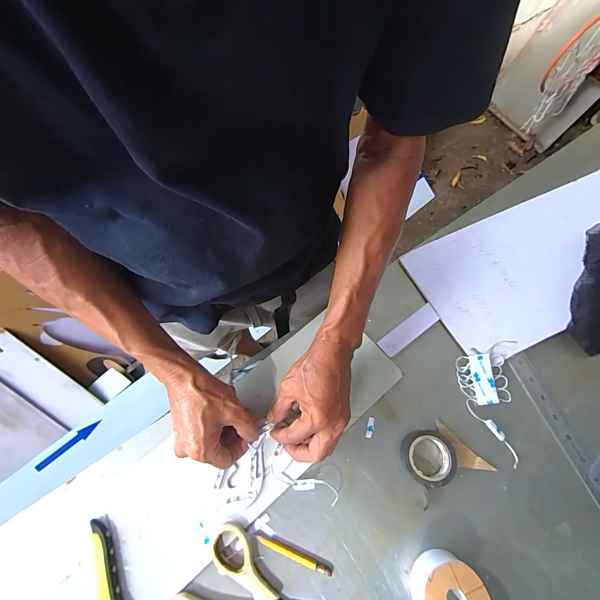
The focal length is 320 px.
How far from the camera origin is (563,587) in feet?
1.124

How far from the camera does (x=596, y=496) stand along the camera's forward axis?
37.3 cm

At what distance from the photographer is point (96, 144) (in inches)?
8.65

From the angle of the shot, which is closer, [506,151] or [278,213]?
[278,213]

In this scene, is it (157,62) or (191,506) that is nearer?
(157,62)

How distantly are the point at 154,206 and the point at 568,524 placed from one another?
1.800ft

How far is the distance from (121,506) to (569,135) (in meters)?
2.204

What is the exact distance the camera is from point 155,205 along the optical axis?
0.260 meters

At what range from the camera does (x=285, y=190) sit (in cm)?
28.8

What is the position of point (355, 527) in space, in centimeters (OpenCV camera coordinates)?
(6.3, 26.0, 36.3)

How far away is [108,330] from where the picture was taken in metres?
0.319

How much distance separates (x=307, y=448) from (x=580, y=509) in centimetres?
32.5

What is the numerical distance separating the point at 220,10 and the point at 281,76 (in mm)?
51

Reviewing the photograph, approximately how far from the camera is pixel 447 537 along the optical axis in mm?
360

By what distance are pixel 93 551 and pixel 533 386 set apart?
0.568 m

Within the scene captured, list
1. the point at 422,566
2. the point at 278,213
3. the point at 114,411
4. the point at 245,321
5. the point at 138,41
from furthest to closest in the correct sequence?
the point at 114,411 → the point at 245,321 → the point at 422,566 → the point at 278,213 → the point at 138,41

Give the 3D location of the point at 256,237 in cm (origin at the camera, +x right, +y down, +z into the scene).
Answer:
(-4.1, -5.9, 29.9)

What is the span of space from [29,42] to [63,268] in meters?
0.191

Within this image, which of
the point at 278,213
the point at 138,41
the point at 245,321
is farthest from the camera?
the point at 245,321

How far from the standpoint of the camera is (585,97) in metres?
1.437

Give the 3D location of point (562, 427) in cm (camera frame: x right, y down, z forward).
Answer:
(33.4, 16.2, 40.4)

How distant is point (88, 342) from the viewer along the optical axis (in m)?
1.092

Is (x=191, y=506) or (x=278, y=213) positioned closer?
(x=278, y=213)
